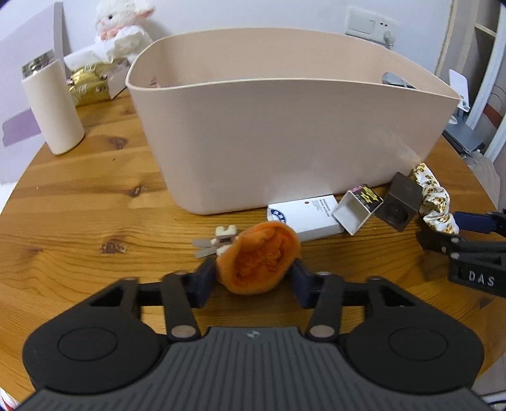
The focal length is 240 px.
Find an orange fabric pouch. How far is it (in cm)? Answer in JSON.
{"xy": [258, 259], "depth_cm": 13.7}
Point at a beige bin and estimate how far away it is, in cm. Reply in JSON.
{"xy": [285, 133], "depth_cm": 13.1}
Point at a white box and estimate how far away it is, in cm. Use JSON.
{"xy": [303, 214], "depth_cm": 18.2}
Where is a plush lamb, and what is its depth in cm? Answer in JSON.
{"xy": [120, 25], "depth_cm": 33.8}
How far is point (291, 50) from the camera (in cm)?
27.0
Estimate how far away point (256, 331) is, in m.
0.060
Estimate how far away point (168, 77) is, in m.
0.235
